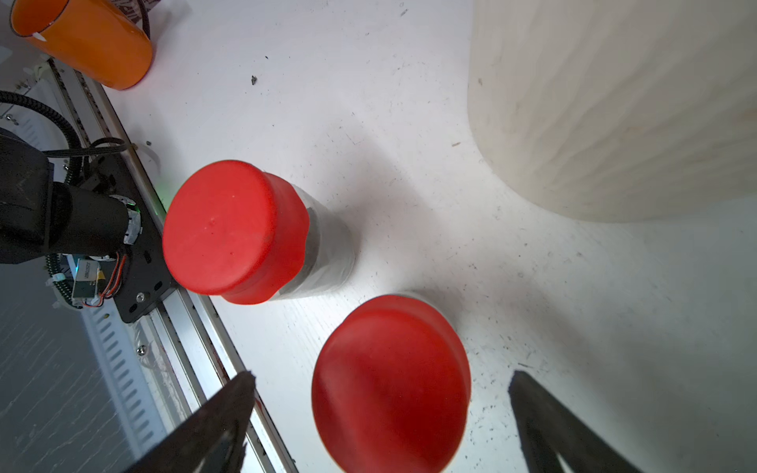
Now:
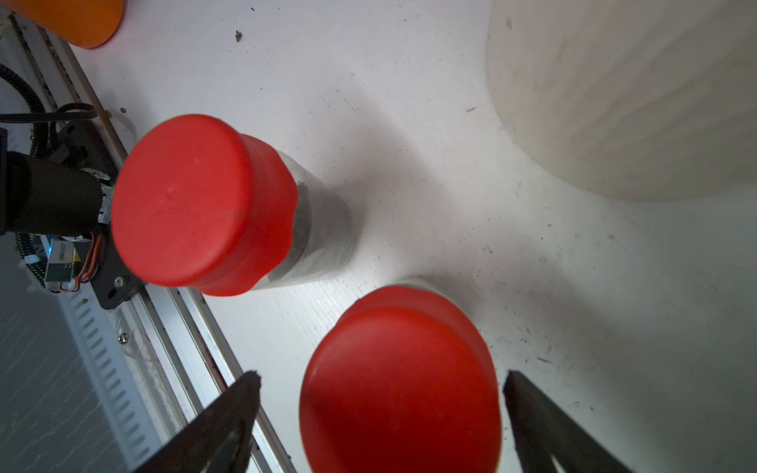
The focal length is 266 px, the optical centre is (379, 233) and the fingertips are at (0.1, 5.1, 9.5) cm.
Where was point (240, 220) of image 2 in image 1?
[267, 243]
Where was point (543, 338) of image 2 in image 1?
[523, 345]
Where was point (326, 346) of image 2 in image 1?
[332, 346]
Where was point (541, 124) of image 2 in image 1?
[511, 160]
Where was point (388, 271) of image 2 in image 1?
[385, 286]
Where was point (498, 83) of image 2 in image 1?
[477, 124]
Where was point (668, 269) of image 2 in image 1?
[629, 282]
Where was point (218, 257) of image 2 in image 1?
[249, 271]
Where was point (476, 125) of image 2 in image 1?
[460, 158]
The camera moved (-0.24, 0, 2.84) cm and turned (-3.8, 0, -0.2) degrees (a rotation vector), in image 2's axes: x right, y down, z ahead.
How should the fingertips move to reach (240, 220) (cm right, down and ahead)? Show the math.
In image 1: (267, 243)
Lens distortion: small
Corrected for the turn = (267, 243) rotated by (3.8, 0, 0.2) degrees = (267, 225)
Parallax in x = 267 - 240 = 27 px
Pixels from centre = 267 - 379 = -112 px
Depth = (focal length * move right - pixels from centre * move ahead) / parallax = (266 * (-0.24) - (-112) * 2.84) / 27 = (-63.84 - (-318.08)) / 27 = 254.24 / 27 = 9.4 cm
Right of the camera = (x - centre x) * depth / focal length = (240 - 379) * 9.4 / 266 = -4.9 cm
Down from the camera = (y - centre y) * depth / focal length = (220 - 233) * 9.4 / 266 = -0.5 cm
From the fingertips = (right, down, depth) - fingertips = (-4.9, -0.5, 9.4) - (0.1, 5.1, 9.5) = (-5.0, -5.6, -0.1) cm
Would the fingertips close on that exact spot? no
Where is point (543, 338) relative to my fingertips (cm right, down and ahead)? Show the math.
In image 1: (523, 345)
Lens distortion: small
Corrected for the turn = (523, 345) rotated by (3.8, 0, 0.2) degrees = (519, 325)
Parallax in x = 519 - 543 = -24 px
Pixels from centre = 519 - 379 = 140 px
Depth = (focal length * move right - pixels from centre * move ahead) / parallax = (266 * (-0.24) - 140 * 2.84) / (-24) = (-63.84 - 397.6) / (-24) = -461.44 / (-24) = 19.2 cm
Right of the camera: about 11.8 cm
Down from the camera: about 7.1 cm
From the fingertips = (right, down, depth) - fingertips = (11.8, 7.1, 19.2) - (0.1, 5.1, 9.5) = (11.7, 2.0, 9.7) cm
Would the fingertips close on that exact spot? no
